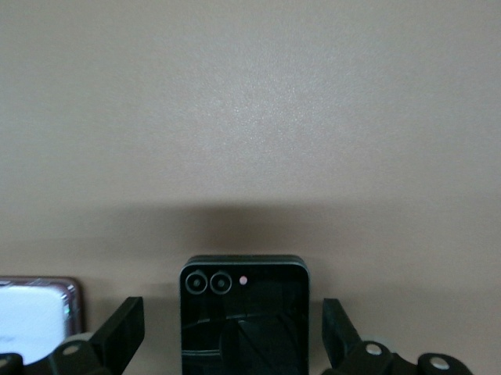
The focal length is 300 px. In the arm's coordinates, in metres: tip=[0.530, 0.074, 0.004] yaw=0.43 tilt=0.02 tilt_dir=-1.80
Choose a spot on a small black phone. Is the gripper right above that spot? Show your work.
Small black phone: at (246, 302)
Spot straight below the gripper: (233, 305)
Error right in the image ≈ 0.008 m
Error up in the image ≈ 0.002 m
Image right, in the arm's axes = (cos(yaw), sin(yaw)) = (cos(0.43), sin(0.43)) = (0.909, 0.417)
Image up, in the arm's axes = (-sin(yaw), cos(yaw)) = (-0.417, 0.909)
Move = error right * image right + error up * image up = 0.008 * (0.909, 0.417) + 0.002 * (-0.417, 0.909) = (0.006, 0.005) m
New position = tip + move = (0.530, 0.074) + (0.006, 0.005) = (0.536, 0.079) m
Length of the move = sqrt(0.006^2 + 0.005^2) = 0.008 m
Lined up (within 0.02 m)? 0.008 < 0.02, so yes
